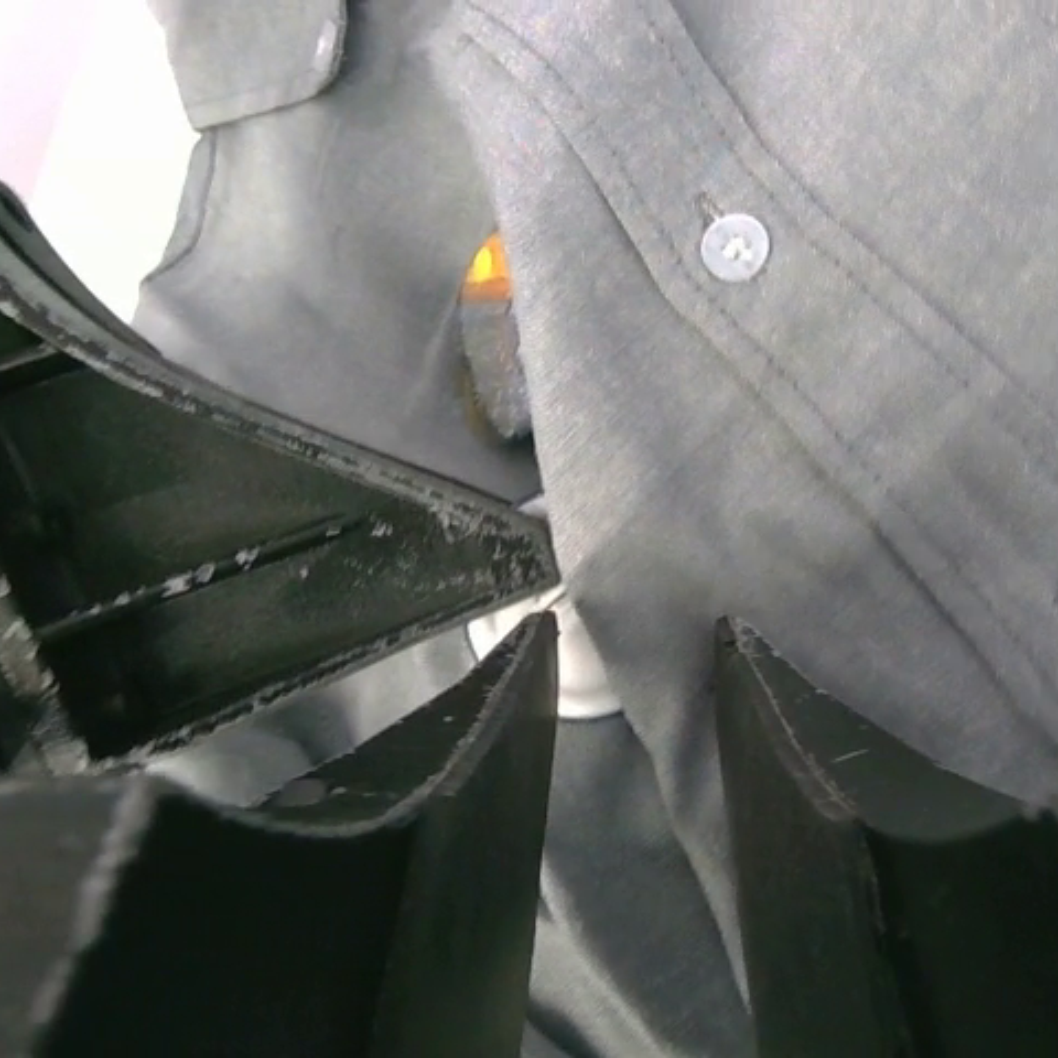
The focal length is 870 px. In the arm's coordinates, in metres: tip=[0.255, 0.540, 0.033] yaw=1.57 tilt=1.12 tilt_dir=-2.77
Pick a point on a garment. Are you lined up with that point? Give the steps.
Garment: pixel (655, 552)
Going straight down, the gripper lands at: (635, 632)
Error right in the picture: about 0.004 m
Error up in the picture: about 0.014 m
Picture right, in the arm's axes = (cos(yaw), sin(yaw)) = (cos(1.57), sin(1.57)) = (0.001, 1.000)
Picture up, in the arm's axes = (-sin(yaw), cos(yaw)) = (-1.000, 0.001)
Move = error right * picture right + error up * picture up = 0.004 * (0.001, 1.000) + 0.014 * (-1.000, 0.001) = (-0.014, 0.004) m
Goal = tip + move = (0.255, 0.540) + (-0.014, 0.004) = (0.241, 0.544) m
Distance to move = sqrt((-0.014)^2 + 0.004^2) = 0.015 m
Lined up (within 0.02 m)? 0.015 < 0.02, so yes
